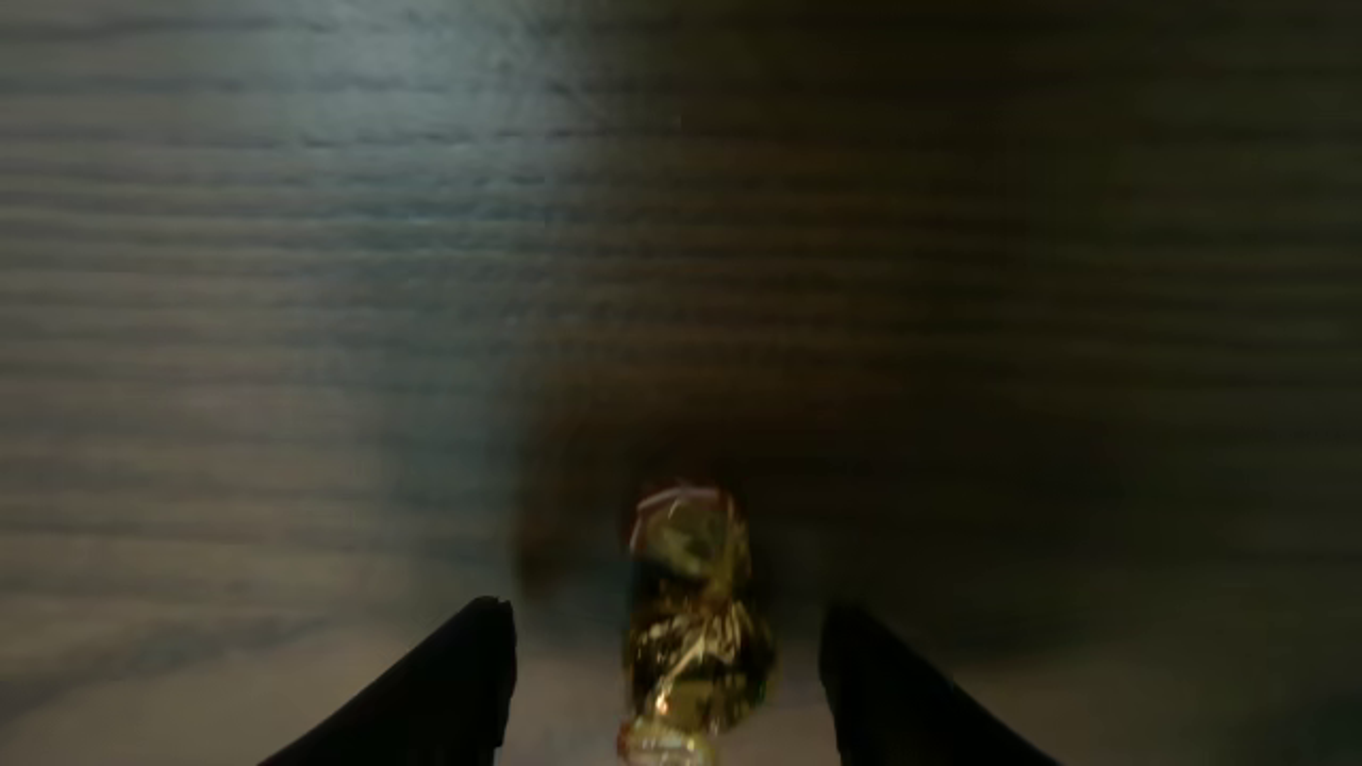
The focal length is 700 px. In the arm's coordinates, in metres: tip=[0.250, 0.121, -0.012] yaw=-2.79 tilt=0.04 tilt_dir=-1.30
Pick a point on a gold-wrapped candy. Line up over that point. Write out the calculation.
Gold-wrapped candy: at (688, 620)
Where the gripper would land: (679, 603)
Error right in the image ≈ 0.002 m
Error up in the image ≈ 0.005 m (measured parallel to the ground, though from here the point appears below the landing spot)
Image right, in the arm's axes = (cos(yaw), sin(yaw)) = (cos(-2.79), sin(-2.79)) = (-0.939, -0.344)
Image up, in the arm's axes = (-sin(yaw), cos(yaw)) = (0.344, -0.939)
Move = error right * image right + error up * image up = 0.002 * (-0.939, -0.344) + 0.005 * (0.344, -0.939) = (0.000, -0.005) m
Goal = tip + move = (0.250, 0.121) + (0.000, -0.005) = (0.250, 0.116) m
Distance to move = sqrt(0.000^2 + (-0.005)^2) = 0.005 m
Lined up before moving (within 0.02 m)? 0.005 < 0.02, so yes
